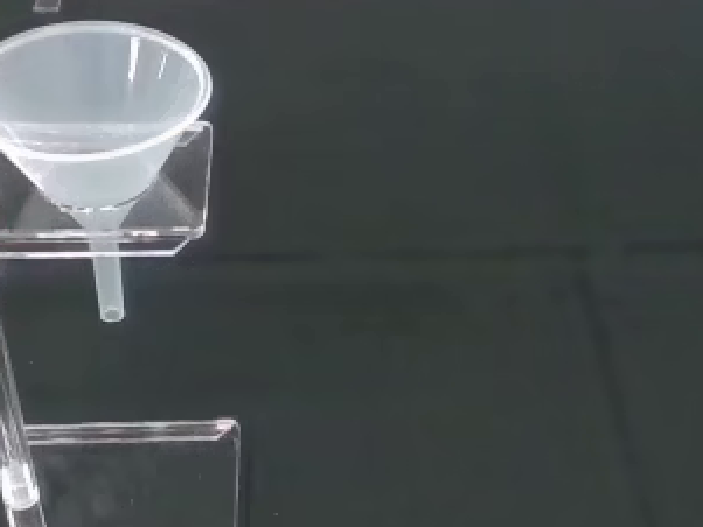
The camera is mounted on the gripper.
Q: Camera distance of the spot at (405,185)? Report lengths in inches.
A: roughly 33.8 inches
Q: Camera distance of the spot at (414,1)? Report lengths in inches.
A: roughly 40.9 inches
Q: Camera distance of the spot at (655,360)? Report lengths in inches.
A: roughly 29.0 inches
